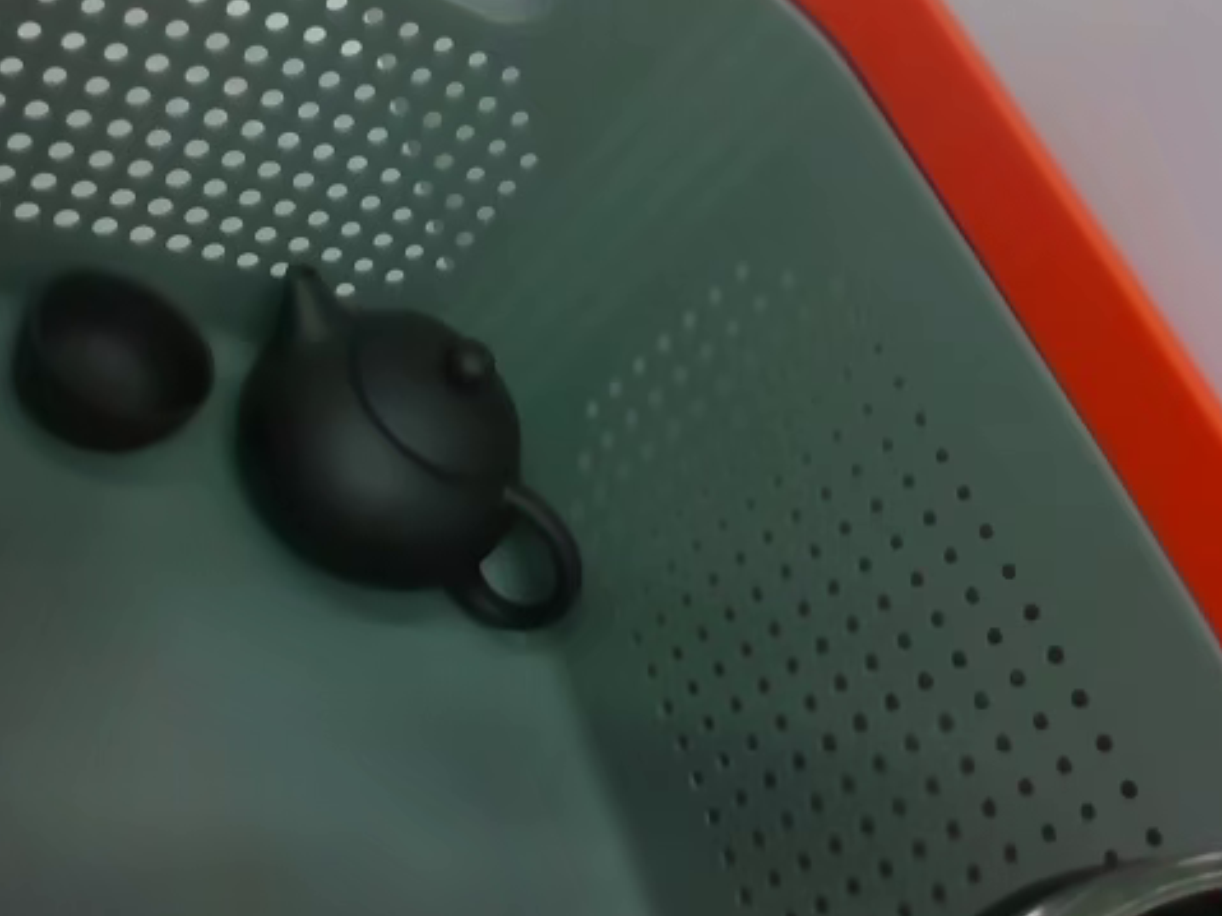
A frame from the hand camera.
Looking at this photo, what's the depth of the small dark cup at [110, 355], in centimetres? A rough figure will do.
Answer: Close to 38 cm.
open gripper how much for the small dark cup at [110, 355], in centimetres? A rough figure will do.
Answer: Somewhere near 4 cm.
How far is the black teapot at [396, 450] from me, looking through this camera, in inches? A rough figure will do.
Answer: About 15 in from the camera.
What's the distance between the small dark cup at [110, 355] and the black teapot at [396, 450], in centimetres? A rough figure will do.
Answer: Around 7 cm.
